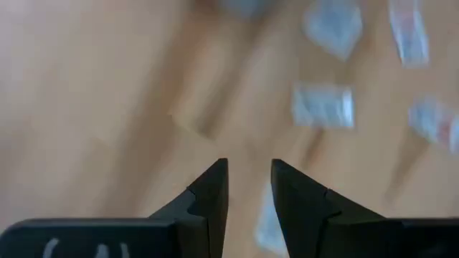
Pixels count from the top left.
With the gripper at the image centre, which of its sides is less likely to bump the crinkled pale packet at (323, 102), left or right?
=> Left
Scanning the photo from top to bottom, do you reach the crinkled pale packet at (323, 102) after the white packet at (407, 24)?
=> Yes
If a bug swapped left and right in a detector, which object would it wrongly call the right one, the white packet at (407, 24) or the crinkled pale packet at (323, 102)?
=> The crinkled pale packet
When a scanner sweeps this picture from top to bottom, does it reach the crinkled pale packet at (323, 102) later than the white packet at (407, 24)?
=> Yes
